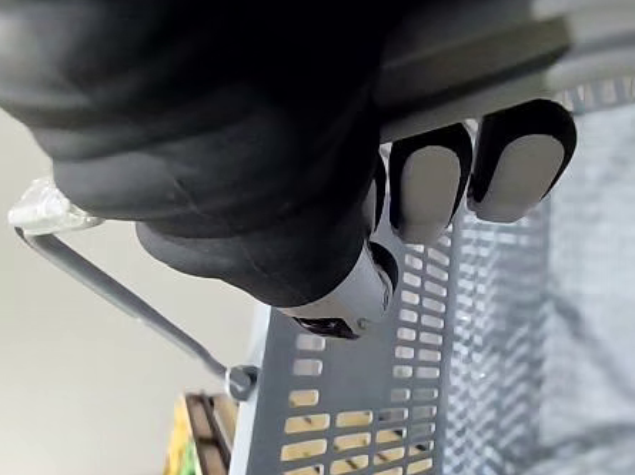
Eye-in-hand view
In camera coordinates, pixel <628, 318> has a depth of 10 inches.
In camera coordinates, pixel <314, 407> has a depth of 9 inches.
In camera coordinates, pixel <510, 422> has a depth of 11 inches.
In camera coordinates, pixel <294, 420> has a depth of 9 inches.
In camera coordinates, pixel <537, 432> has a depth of 11 inches.
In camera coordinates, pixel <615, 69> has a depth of 3 inches.
